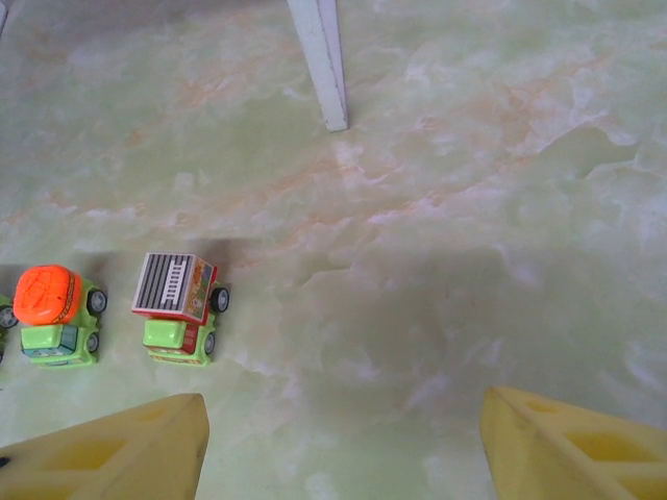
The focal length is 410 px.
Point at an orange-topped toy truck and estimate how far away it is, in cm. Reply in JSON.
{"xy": [60, 304], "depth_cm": 19.6}
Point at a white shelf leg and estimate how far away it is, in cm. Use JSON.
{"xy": [316, 18], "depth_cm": 16.9}
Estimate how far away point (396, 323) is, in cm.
19.6
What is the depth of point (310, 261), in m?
0.215
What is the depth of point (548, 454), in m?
0.067
